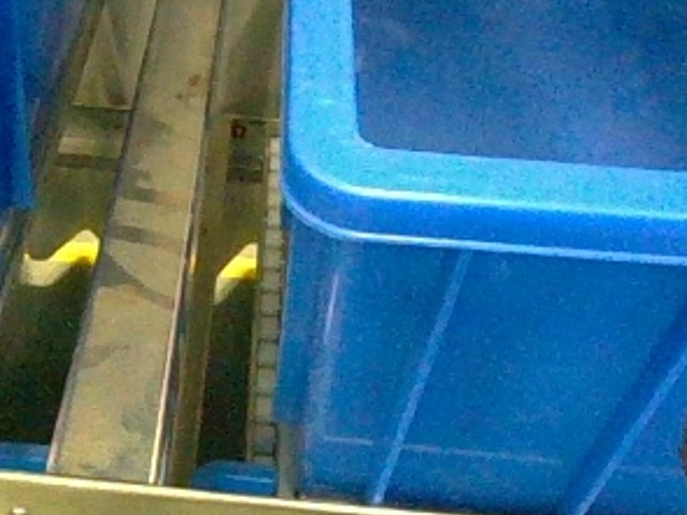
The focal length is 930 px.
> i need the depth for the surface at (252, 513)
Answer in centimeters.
Depth: 30.5 centimeters.
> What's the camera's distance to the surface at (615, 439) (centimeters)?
29.0 centimeters, roughly.
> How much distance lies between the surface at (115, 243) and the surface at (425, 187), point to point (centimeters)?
They're about 19.5 centimeters apart.
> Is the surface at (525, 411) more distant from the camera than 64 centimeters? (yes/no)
no
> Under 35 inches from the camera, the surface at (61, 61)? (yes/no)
yes
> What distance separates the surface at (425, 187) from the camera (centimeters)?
That's 21.0 centimeters.
